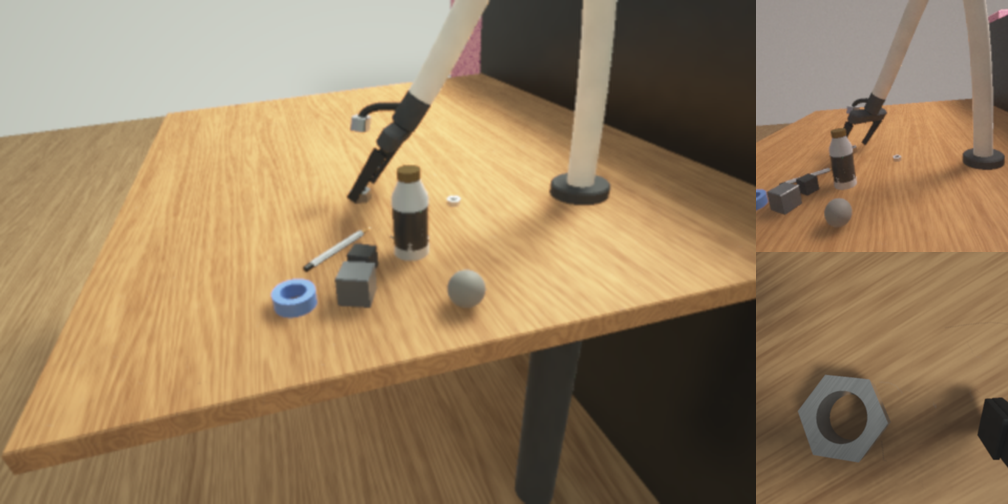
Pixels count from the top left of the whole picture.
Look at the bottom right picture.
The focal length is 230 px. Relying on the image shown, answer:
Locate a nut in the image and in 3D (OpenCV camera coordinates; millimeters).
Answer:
(823,427), at (-25, 21, 97)

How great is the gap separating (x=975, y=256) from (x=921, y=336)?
4.7 centimetres

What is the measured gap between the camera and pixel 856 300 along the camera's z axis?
0.383 ft

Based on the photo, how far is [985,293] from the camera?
0.362ft

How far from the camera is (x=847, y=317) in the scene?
116 mm

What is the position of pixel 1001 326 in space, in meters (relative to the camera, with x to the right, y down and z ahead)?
(0.053, -0.023, 0.107)

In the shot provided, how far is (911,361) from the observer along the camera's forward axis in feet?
0.36

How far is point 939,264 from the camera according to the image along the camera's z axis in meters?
0.12

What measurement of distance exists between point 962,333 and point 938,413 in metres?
0.04

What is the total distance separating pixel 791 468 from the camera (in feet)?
0.35

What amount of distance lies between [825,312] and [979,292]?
0.07 metres

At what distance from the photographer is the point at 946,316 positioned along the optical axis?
4.35 inches

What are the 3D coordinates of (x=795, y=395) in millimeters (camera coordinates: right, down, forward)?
(-43, 9, 112)

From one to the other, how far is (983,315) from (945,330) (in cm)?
1.8

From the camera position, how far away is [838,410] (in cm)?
10.9
